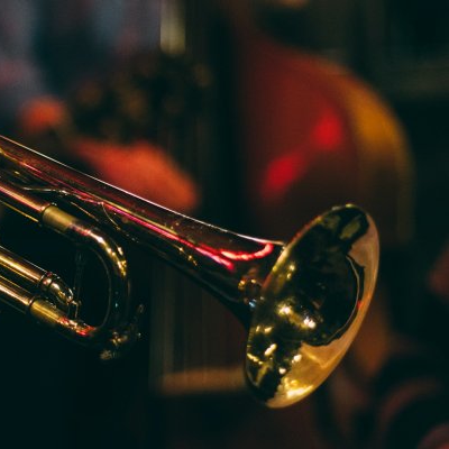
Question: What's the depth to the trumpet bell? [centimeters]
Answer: Depth: 68.5 cm.

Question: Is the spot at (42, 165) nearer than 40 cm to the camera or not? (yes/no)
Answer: no

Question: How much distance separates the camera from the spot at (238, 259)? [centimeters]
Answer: I'd estimate 66.1 cm.

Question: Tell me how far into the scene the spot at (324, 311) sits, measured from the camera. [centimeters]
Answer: Somewhere near 69.1 cm.

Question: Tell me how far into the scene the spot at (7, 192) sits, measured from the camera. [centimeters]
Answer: The depth is 68.0 cm.

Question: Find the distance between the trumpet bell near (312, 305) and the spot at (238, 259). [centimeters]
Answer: Estimated: 5.7 cm.

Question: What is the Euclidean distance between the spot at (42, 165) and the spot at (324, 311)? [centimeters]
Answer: I get 17.9 cm.

